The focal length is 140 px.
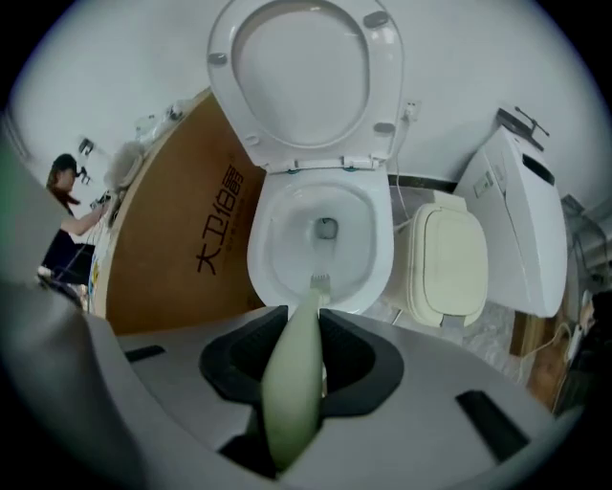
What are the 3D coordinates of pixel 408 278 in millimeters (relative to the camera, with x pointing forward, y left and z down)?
(270, -223, 82)

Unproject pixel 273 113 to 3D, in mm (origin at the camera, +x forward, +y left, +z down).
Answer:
(242, 68, -269)

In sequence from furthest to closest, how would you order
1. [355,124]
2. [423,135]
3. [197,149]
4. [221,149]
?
[423,135]
[221,149]
[197,149]
[355,124]

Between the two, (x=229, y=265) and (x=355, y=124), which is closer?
(x=355, y=124)

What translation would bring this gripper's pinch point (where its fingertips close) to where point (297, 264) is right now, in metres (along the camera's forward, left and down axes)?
(0.335, 0.019, 0.020)

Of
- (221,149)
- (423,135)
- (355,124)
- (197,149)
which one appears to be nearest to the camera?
(355,124)

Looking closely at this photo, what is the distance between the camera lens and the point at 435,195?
0.647m

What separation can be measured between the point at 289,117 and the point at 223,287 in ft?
1.602

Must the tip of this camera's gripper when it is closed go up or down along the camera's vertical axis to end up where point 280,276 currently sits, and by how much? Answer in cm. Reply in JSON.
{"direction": "down", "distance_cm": 4.4}

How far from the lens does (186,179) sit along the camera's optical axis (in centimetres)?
26.9

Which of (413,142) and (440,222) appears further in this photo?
(413,142)

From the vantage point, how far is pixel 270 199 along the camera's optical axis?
1.305 ft

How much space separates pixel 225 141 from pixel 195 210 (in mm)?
232

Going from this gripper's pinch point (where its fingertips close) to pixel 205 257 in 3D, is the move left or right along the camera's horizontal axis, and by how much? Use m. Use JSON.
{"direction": "left", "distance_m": 0.264}

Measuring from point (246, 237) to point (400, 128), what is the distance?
71.3cm

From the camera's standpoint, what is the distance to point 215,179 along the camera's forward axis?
350 millimetres

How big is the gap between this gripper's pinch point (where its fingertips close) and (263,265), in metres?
0.264

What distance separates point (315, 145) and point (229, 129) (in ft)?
0.954

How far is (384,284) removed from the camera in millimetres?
270

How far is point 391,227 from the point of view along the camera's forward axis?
30.0 cm

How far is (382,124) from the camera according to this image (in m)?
0.219

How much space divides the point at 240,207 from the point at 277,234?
0.548ft

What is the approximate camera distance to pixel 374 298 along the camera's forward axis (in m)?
0.267

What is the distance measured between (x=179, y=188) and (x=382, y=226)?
0.473 meters

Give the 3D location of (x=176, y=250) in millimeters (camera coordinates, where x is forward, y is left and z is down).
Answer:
(262, 294, 21)

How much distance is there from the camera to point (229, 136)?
363 mm

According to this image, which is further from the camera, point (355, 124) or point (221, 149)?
point (221, 149)
